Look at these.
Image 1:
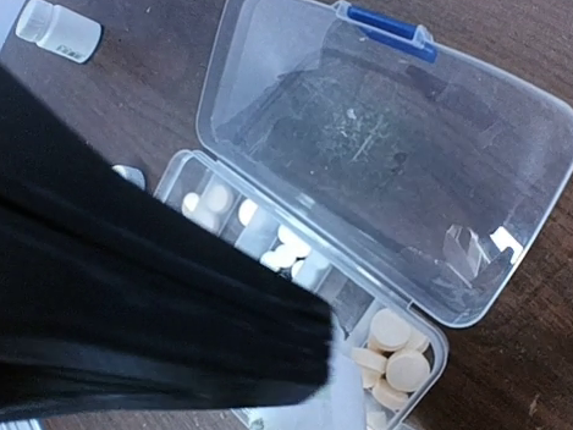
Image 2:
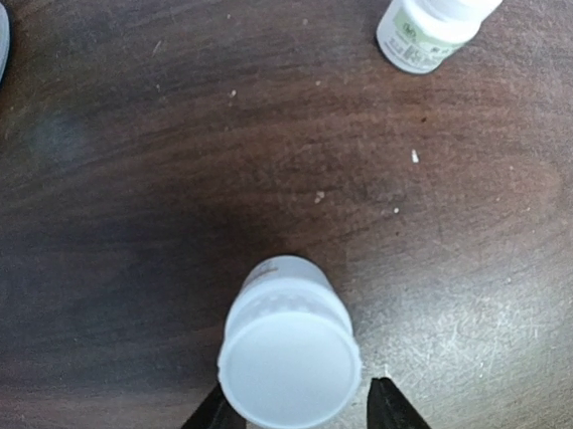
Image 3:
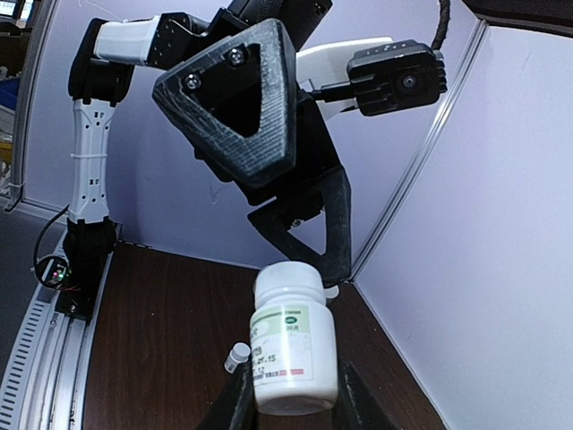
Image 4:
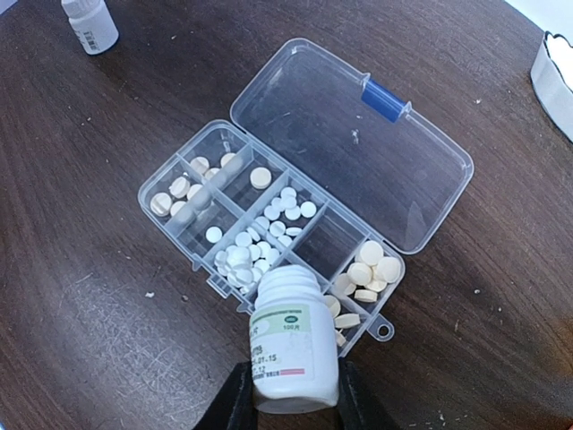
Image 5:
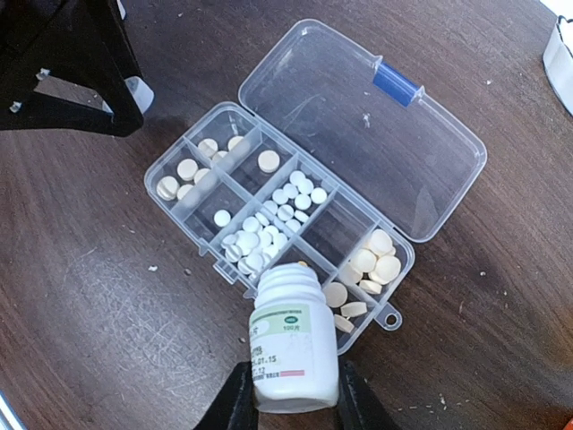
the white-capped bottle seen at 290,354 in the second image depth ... 6.3 cm
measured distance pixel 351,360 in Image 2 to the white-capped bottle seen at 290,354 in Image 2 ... 1.3 cm
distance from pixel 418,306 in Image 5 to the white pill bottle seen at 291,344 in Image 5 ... 9.3 cm
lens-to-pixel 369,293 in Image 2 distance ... 12.0 cm
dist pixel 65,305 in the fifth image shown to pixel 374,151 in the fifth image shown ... 20.1 cm
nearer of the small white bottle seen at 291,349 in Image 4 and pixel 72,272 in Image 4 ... The small white bottle seen at 291,349 in Image 4
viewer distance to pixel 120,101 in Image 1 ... 23.1 cm
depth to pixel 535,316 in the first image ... 10.3 cm
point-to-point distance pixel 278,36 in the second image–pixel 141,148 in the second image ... 6.8 cm
